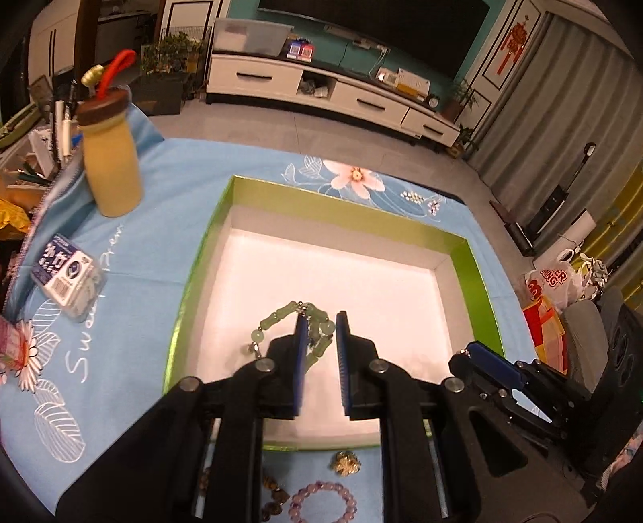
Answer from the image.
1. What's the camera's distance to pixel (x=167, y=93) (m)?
~1.019 metres
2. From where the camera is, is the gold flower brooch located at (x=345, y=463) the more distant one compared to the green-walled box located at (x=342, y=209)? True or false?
False
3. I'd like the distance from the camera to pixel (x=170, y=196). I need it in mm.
~256 millimetres
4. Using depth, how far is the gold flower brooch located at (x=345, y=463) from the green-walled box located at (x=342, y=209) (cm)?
~22.6 centimetres
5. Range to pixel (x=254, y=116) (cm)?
~135.6 centimetres
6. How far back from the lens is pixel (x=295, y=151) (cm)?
~123.1 centimetres
